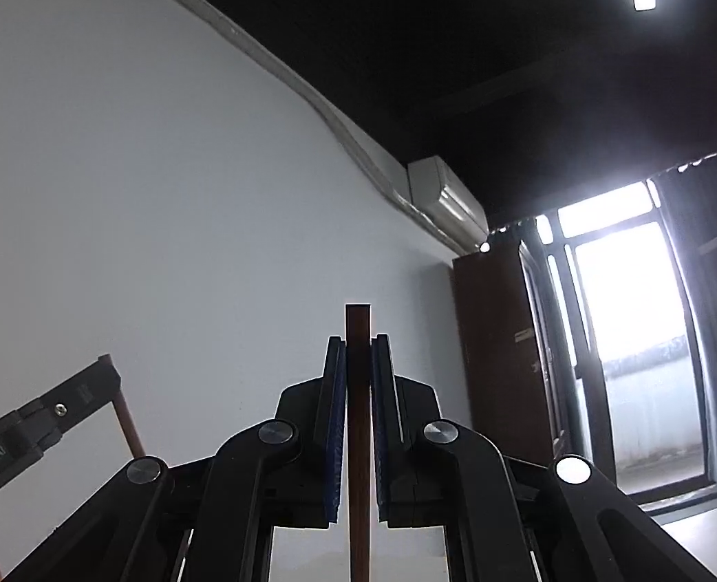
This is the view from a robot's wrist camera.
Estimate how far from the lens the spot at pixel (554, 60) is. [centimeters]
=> 173.2
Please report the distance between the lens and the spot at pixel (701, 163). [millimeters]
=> 1916
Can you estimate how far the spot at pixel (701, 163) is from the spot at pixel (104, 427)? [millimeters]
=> 3065
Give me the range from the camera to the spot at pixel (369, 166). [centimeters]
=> 159.4
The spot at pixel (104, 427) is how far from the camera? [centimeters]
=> 56.6
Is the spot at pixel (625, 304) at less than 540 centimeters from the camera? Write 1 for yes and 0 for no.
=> 1
